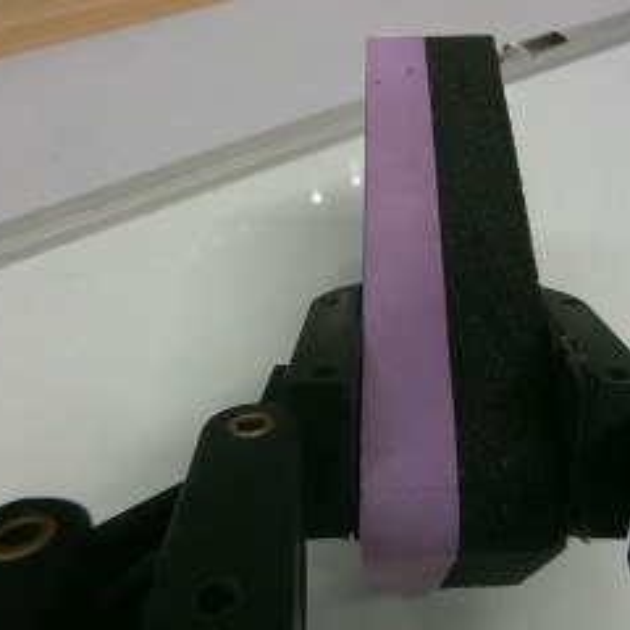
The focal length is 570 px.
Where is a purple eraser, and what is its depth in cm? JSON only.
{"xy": [408, 429], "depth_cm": 8.2}
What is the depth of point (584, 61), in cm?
23.4
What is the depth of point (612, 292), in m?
0.172
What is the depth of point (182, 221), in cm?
18.3
